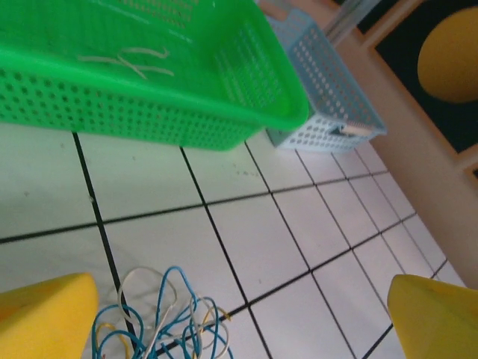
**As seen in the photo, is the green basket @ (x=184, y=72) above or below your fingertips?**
Above

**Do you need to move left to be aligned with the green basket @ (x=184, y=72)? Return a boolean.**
True

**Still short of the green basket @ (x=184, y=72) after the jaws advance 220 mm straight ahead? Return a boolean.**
True

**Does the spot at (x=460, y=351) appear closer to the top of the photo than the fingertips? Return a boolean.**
False

